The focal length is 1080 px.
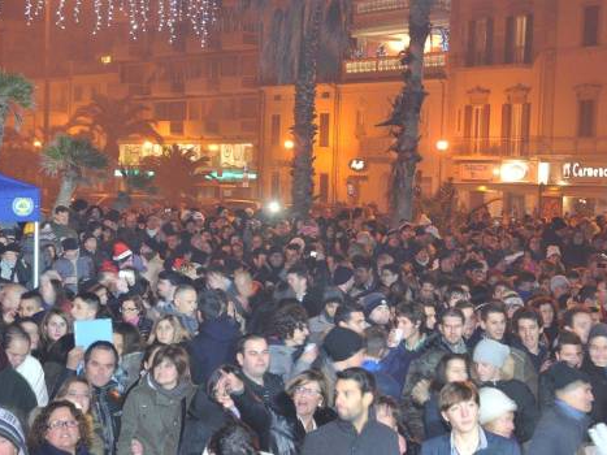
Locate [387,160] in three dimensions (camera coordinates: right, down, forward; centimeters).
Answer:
(353, -279, 4508)

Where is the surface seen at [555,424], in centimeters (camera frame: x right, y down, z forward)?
(144, 113, 615)

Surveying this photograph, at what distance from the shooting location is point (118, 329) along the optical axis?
8557 millimetres

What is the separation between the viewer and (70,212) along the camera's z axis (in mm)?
18344

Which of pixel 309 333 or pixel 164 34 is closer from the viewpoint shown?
pixel 309 333

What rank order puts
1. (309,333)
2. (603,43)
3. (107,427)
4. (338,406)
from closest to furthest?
(338,406), (107,427), (309,333), (603,43)

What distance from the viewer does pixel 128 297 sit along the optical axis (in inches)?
425

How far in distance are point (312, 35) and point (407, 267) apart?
11.3 m

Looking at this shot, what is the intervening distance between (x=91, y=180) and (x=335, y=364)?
1321 centimetres

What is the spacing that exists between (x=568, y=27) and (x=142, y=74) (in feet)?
96.9

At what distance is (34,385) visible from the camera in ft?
25.7

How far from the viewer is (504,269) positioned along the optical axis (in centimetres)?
1502

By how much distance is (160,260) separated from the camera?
50.0ft

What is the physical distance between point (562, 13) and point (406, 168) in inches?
795

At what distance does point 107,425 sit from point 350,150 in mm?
40387

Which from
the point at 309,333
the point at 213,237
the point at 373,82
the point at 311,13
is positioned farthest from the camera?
the point at 373,82

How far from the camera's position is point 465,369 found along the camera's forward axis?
6.85 metres

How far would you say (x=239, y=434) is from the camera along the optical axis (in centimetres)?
522

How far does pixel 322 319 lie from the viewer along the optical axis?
980 centimetres

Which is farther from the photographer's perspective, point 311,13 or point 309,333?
point 311,13

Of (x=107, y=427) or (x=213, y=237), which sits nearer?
(x=107, y=427)

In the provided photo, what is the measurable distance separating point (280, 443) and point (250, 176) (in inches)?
1862

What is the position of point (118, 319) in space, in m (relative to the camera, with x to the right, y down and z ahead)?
(-1.79, 0.89, 10.58)
